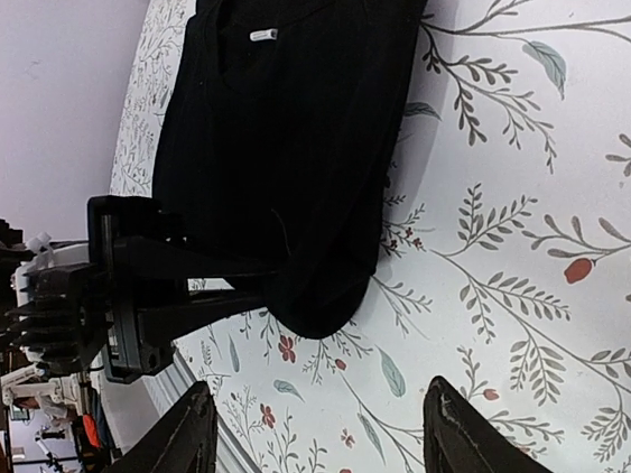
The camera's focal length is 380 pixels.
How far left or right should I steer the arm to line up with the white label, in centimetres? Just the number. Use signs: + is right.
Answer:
-3
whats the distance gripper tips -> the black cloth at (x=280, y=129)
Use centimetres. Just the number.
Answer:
16
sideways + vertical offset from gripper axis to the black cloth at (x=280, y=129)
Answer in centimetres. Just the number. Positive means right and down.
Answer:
(-2, -3)
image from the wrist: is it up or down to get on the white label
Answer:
up
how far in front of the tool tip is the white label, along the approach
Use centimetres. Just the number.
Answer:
20
